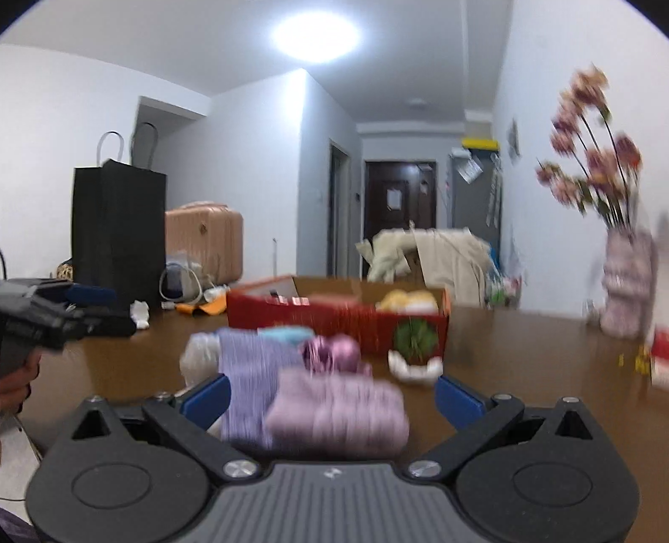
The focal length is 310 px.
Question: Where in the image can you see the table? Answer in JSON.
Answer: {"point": [523, 357]}

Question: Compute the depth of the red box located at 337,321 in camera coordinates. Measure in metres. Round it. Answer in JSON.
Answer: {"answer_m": 0.4}

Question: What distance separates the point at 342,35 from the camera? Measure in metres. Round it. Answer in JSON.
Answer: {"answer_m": 2.2}

